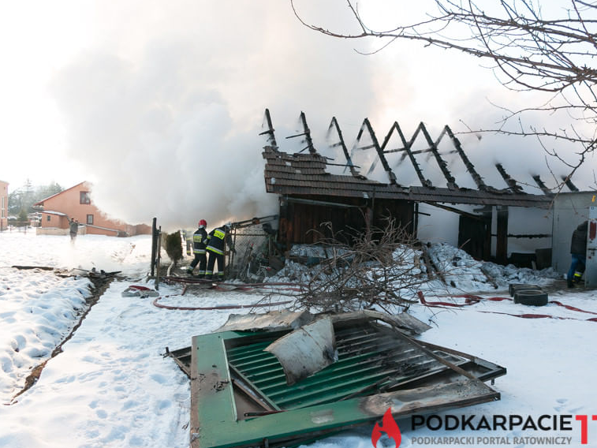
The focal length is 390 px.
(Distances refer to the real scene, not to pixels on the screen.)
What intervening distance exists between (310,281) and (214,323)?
1858mm

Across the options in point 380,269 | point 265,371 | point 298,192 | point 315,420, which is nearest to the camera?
point 315,420

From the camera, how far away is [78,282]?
30.4 feet

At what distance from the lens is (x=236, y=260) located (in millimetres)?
12542

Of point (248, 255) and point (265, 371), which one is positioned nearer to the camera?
point (265, 371)

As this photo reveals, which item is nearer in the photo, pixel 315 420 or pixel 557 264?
pixel 315 420

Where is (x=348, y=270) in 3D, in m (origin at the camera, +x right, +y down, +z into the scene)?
(0.76, 0.71, 5.93)

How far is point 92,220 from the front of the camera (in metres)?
36.8

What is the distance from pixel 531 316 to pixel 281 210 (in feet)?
25.1

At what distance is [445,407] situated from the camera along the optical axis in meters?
3.03

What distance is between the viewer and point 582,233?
10.4 m

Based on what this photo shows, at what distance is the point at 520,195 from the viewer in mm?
13224

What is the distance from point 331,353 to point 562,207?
1205 cm

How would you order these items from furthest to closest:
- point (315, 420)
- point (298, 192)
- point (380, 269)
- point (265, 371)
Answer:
1. point (298, 192)
2. point (380, 269)
3. point (265, 371)
4. point (315, 420)

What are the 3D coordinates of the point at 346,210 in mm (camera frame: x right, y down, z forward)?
(1609, -434, 13095)

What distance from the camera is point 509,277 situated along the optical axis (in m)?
12.1

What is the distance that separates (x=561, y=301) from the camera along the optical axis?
839 centimetres

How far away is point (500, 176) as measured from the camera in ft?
47.6

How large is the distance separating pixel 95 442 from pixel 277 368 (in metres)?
1.72

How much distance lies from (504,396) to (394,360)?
1.05 m

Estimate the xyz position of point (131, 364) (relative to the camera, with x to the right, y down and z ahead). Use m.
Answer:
(-1.94, 1.63, 4.60)

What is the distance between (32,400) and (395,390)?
3248mm

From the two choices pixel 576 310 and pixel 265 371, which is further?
pixel 576 310
